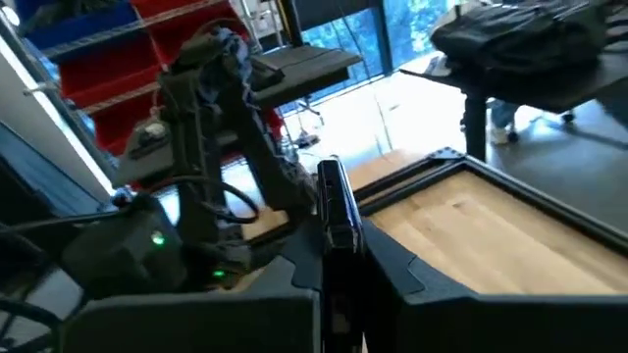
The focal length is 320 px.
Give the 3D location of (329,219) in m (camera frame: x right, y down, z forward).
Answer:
(0.004, 0.012, 0.090)

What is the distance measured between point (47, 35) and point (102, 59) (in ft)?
0.899

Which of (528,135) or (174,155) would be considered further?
(528,135)

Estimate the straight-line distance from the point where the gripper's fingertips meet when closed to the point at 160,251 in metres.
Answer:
0.186

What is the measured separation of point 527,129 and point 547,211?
1935 millimetres

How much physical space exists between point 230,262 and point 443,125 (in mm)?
2524

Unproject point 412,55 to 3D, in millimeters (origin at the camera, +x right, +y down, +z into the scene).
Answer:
(1145, -1404, 3679)

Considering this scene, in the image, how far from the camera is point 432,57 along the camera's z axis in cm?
141.6

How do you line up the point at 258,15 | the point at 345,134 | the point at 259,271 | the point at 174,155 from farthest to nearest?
the point at 345,134, the point at 258,15, the point at 259,271, the point at 174,155

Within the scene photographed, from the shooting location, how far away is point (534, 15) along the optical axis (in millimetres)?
995

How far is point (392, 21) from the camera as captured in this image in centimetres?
345.0

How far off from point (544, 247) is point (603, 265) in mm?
69

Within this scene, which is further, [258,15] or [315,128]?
[315,128]

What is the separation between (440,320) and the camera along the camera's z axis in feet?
0.166

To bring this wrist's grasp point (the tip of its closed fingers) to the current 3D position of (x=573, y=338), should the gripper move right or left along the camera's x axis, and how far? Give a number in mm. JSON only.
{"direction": "right", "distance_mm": 22}

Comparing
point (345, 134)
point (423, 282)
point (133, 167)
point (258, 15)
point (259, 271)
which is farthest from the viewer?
point (345, 134)

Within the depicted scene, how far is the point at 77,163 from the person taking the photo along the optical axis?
8.156 ft

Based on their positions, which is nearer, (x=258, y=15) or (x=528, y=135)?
(x=528, y=135)

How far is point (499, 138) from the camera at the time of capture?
81.91 inches

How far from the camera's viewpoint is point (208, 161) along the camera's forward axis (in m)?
0.342

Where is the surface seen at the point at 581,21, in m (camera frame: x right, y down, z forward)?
(0.773, -0.450, 0.915)

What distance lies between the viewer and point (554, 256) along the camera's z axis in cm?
47.1

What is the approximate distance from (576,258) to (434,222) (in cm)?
21.1

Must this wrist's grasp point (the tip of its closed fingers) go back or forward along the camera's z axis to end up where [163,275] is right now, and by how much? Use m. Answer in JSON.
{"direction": "forward", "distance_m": 0.133}

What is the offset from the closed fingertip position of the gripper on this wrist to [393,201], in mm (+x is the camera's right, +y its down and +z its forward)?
(158, 33, 561)

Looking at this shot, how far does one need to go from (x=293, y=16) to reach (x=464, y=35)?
0.673 m

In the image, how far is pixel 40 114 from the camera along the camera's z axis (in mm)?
2222
